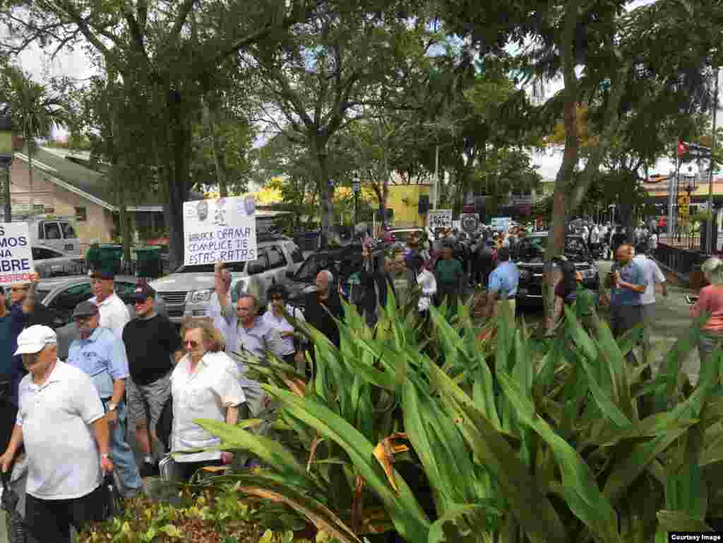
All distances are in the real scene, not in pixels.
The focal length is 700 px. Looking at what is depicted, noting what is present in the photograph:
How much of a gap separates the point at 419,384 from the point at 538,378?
2.14 feet

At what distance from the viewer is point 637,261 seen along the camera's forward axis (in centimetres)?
845

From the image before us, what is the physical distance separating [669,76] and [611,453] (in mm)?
8991

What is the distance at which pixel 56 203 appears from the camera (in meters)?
40.3

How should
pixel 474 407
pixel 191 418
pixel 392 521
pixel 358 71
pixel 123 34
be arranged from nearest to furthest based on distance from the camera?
pixel 474 407
pixel 392 521
pixel 191 418
pixel 123 34
pixel 358 71

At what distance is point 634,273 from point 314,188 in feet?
141

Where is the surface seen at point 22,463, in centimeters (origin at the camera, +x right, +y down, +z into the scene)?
(-232, 131, 476)

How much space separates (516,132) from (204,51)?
8846 mm

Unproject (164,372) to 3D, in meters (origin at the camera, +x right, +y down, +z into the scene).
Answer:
(-1.68, 0.86, 5.93)

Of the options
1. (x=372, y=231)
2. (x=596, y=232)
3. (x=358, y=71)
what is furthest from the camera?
(x=372, y=231)

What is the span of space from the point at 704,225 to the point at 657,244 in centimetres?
821

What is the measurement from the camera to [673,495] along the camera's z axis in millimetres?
2125

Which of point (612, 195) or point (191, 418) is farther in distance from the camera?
point (612, 195)

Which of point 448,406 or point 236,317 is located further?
point 236,317

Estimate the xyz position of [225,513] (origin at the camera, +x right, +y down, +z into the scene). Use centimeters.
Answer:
(-54, 97, 279)

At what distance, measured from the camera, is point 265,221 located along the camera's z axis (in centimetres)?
5806

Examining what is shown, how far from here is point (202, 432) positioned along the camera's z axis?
15.0 ft

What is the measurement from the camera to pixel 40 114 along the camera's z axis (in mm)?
35062

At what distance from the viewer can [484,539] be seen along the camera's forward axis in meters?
2.37

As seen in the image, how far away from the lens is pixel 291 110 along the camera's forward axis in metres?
27.1

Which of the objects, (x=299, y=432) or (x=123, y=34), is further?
(x=123, y=34)

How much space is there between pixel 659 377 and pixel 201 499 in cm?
210

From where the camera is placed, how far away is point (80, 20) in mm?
15664
